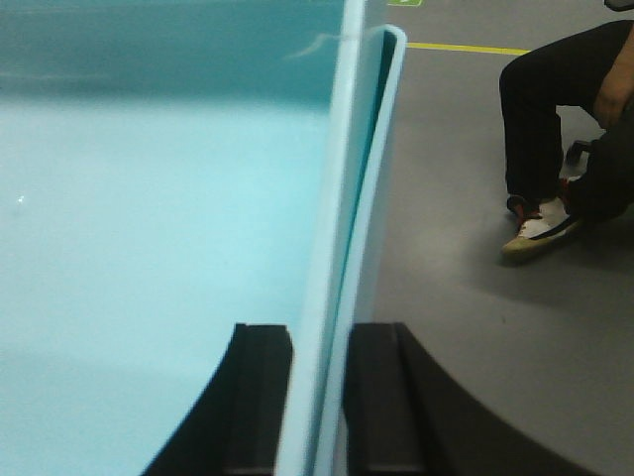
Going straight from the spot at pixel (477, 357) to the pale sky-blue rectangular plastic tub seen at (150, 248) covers 113.5 cm.
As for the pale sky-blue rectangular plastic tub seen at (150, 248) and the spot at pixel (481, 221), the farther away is the spot at pixel (481, 221).
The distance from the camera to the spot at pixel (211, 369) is 20.9 cm.
